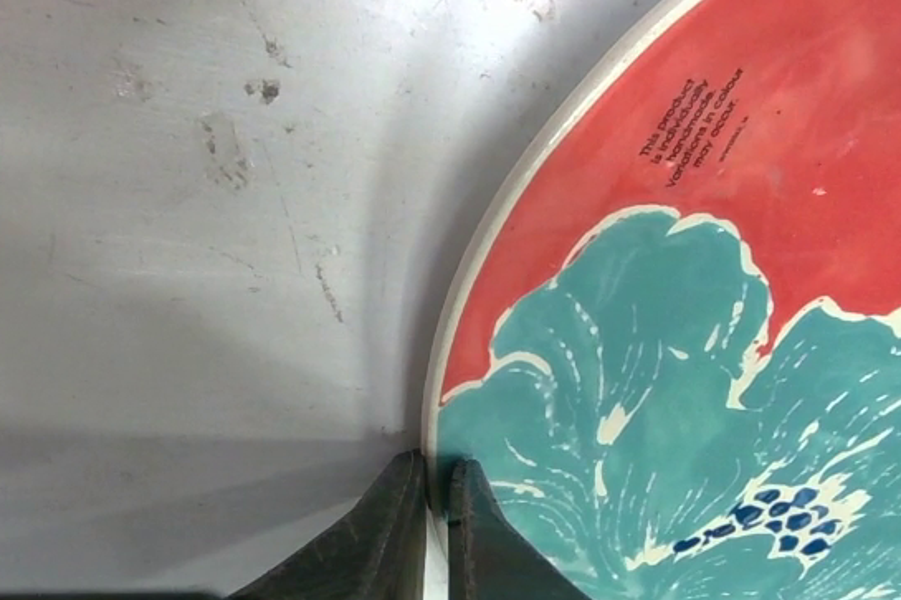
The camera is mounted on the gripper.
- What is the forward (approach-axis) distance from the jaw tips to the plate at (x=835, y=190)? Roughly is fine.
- 36 mm
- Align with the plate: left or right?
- right
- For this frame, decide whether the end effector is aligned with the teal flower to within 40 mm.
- no
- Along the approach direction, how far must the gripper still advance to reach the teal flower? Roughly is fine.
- 11 mm
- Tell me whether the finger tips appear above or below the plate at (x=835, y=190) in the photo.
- below
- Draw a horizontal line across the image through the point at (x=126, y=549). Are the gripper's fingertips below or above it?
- above
